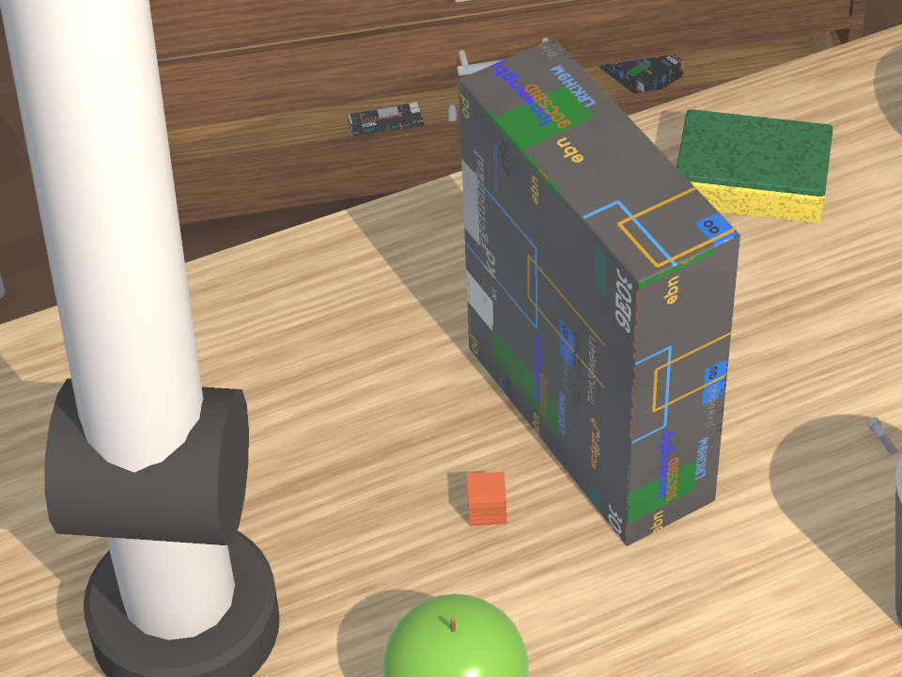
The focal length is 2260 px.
* **closer one (the sponge at 757,164, the box at 596,288):** the box
* **depth reading for the cube at 487,498:** 1.3 metres
* **the bolt at 881,434 distance from viewpoint:** 1.3 metres
* **spatial distance the box at 596,288 to the sponge at 757,164:** 0.3 metres
